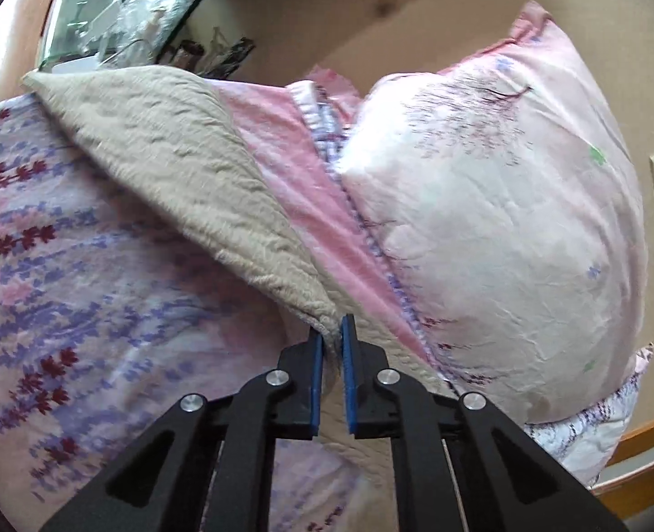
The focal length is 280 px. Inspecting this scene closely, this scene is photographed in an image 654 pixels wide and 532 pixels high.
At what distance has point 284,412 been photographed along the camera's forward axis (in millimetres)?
67

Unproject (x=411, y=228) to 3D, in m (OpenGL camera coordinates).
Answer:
(0.070, 0.031, -0.221)

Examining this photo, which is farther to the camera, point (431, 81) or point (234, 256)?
point (431, 81)

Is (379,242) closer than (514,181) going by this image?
No

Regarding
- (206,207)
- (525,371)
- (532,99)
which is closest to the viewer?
(206,207)

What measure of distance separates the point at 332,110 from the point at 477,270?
20.6cm

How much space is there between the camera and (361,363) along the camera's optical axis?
0.085m

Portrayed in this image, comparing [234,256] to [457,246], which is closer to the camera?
[234,256]

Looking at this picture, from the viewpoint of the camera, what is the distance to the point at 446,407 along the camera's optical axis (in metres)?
0.069

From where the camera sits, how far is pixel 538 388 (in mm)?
226

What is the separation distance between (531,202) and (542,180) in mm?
22

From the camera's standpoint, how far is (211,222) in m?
0.097

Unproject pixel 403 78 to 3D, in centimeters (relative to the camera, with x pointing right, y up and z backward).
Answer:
(7.3, 18.1, -21.9)

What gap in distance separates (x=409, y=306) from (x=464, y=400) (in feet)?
0.690

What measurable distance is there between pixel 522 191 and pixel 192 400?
9.75 inches

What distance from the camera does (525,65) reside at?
158 mm

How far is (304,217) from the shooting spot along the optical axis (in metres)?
0.214

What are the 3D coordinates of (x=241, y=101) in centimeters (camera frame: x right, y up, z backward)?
(-6.9, 13.1, -18.9)

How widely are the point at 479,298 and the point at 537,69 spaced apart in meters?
0.226

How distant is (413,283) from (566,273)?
147mm

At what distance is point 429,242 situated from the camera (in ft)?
0.709

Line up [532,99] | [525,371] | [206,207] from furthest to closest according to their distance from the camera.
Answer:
[525,371] > [532,99] > [206,207]

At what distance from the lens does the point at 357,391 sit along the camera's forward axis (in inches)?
2.90
